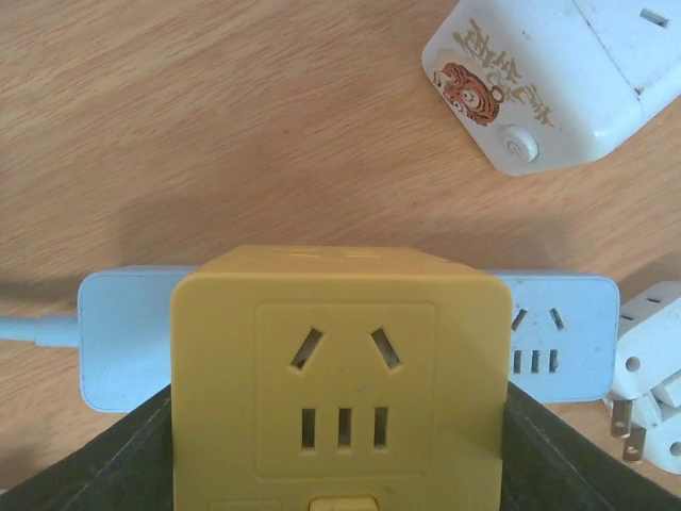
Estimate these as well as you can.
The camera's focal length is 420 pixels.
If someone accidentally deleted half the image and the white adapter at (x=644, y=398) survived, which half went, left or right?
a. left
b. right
a
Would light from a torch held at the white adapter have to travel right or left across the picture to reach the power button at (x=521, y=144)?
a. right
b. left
b
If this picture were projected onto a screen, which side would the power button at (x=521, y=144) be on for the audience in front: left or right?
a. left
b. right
b
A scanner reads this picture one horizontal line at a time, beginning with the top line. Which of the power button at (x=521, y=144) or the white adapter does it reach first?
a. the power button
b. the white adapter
a
